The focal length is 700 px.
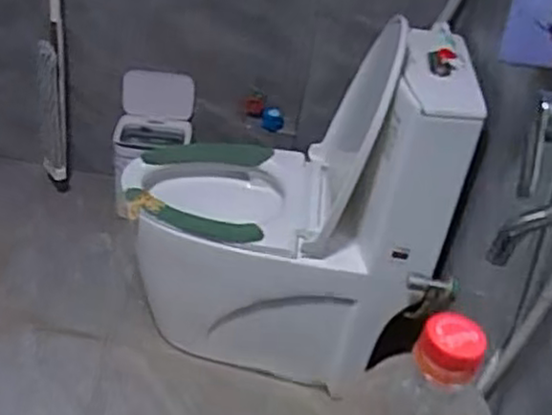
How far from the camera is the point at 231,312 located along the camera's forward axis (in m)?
1.645

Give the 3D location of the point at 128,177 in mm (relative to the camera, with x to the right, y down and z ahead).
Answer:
(-355, -70, 1661)

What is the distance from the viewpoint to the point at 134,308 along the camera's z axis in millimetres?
1848

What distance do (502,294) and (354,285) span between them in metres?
0.279

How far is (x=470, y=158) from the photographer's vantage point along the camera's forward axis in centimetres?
135.2

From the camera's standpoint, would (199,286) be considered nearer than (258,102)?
Yes

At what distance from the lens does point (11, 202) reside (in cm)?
205.1

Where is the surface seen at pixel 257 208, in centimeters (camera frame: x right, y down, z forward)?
(-4.8, 0.2, 177.3)

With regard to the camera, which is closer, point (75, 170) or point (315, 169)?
point (315, 169)

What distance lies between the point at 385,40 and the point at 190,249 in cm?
61.8

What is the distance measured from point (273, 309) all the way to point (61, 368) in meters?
0.515

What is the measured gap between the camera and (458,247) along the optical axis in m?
1.424

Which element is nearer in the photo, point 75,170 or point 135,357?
point 135,357

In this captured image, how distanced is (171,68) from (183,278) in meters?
0.681

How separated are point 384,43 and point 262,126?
56.1 cm

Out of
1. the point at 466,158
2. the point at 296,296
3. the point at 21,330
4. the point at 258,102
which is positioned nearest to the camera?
the point at 466,158

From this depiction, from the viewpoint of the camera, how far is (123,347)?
1741mm

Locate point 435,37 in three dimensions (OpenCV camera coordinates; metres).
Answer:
(0.328, -0.356, 1.529)

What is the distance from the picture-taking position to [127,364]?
5.601 feet

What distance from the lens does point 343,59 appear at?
166.2 cm

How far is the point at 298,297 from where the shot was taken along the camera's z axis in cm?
155.1

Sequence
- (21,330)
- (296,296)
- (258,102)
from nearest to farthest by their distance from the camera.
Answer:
(296,296) < (21,330) < (258,102)

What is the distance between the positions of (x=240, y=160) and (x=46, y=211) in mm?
698
